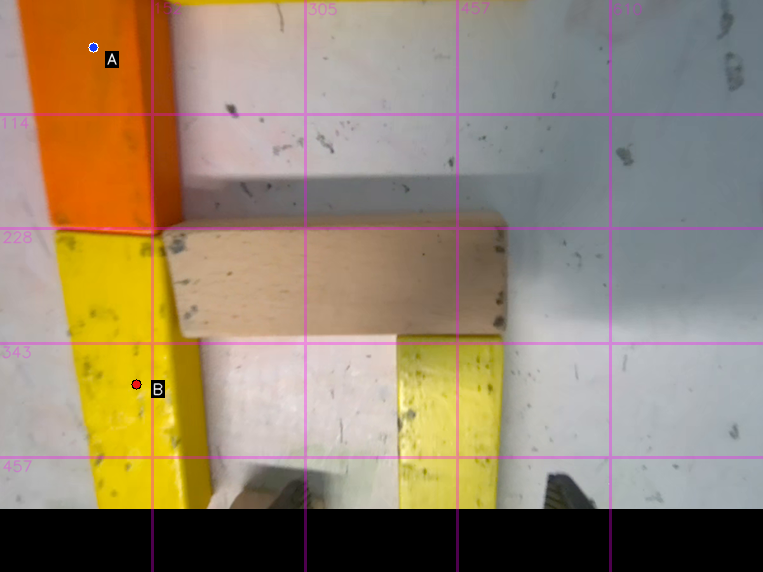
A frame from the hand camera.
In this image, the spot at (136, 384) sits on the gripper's left.
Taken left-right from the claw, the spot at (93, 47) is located 7.8 cm to the left.
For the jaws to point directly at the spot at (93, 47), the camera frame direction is up.
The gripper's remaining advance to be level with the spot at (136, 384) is 3.1 cm.
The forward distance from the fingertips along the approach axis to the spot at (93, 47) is 4.8 cm.
